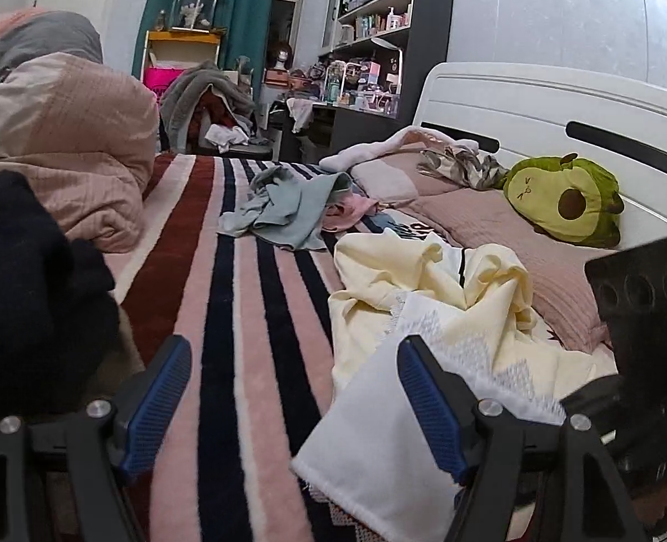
Is there an avocado plush in view? yes
Give a pixel on a striped blanket, and its distance along the optical axis in millimeters. (x=231, y=319), 384 millimeters
How far into the scene is the surface at (x=205, y=49), counting from the camera in millimeters? 2252
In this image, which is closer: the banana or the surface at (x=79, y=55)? not in the image
